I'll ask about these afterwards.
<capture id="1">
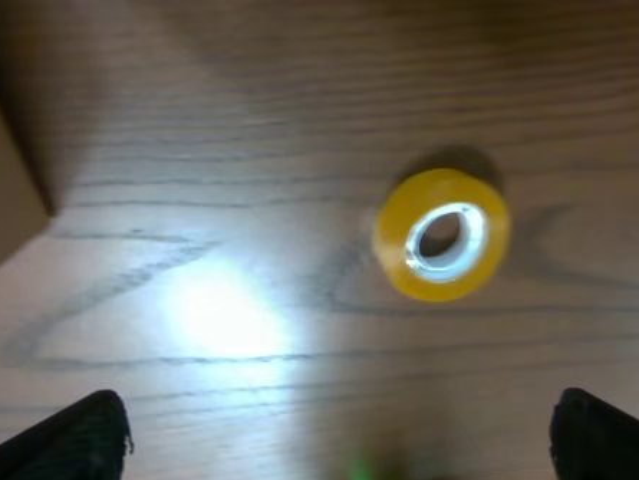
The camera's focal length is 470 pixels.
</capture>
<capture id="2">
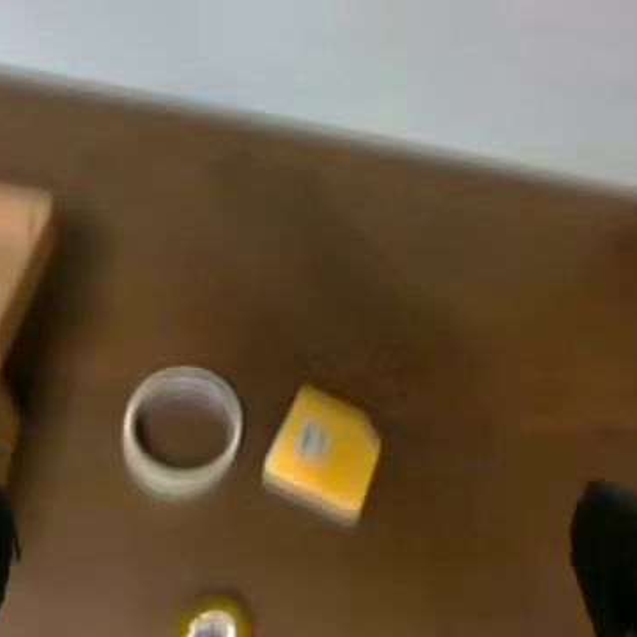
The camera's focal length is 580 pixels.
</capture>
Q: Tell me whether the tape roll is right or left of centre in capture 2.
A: left
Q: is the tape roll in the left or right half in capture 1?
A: right
